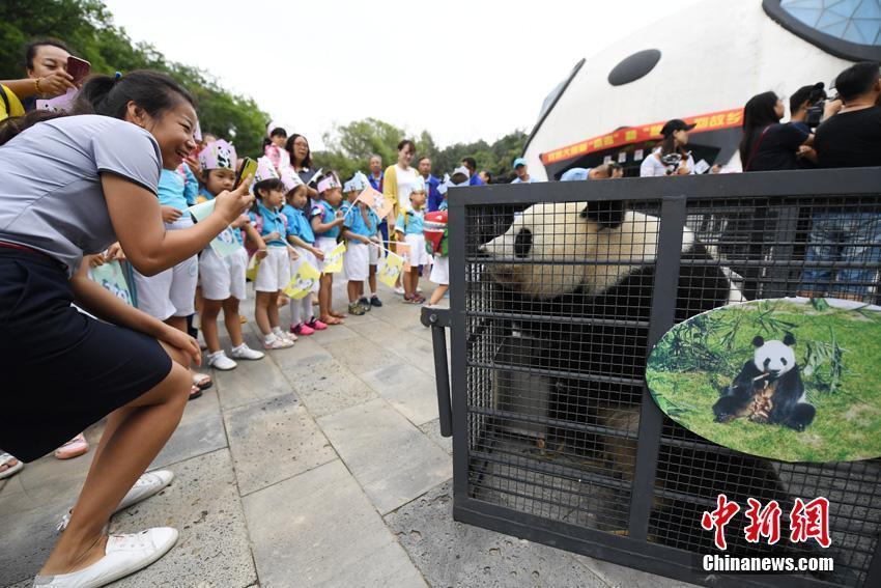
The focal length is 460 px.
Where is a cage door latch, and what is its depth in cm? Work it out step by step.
Pixel: (441, 364)
Edge pixels: (435, 308), (447, 436)
Apparent span = sqrt((447 - 435)**2 + (436 - 308)**2) = 129 px
Real span ~ 37.7 cm
Depth = focal length * real span / apparent span = 460 * 37.7 / 129 = 134.4 cm
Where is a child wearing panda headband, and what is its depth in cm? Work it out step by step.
Pixel: (224, 268)
Edge pixels: (220, 139), (228, 369)
Apparent span = sqrt((228 - 220)**2 + (369 - 139)**2) = 230 px
Real span ~ 126.4 cm
Depth = focal length * real span / apparent span = 460 * 126.4 / 230 = 252.8 cm
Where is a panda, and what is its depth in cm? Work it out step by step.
Pixel: (604, 351)
Edge pixels: (536, 204), (710, 547)
Apparent span = sqrt((710 - 536)**2 + (547 - 204)**2) = 385 px
Real span ~ 105.0 cm
Depth = focal length * real span / apparent span = 460 * 105.0 / 385 = 125.5 cm
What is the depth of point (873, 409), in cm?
100.6
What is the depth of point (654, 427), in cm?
114.8
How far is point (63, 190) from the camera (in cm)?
105.7
